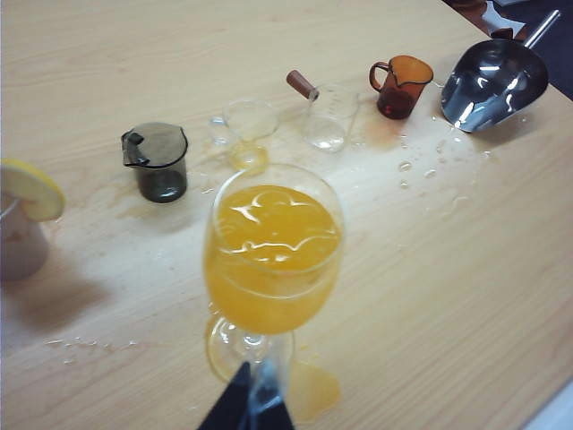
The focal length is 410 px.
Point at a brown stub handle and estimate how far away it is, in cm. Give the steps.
Pixel: (297, 81)
Endpoints: (289, 73), (315, 99)
Size in the image = √((315 - 289)² + (99 - 73)²) = 37 px
Real size ≈ 4.8 cm
Depth = focal length × real size / size in the image = 410 × 4.8 / 37 = 53.2 cm
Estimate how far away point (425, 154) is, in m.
0.52
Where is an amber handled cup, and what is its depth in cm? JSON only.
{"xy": [408, 75], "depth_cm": 53.5}
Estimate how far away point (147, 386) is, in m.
0.33
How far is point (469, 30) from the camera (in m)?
0.72
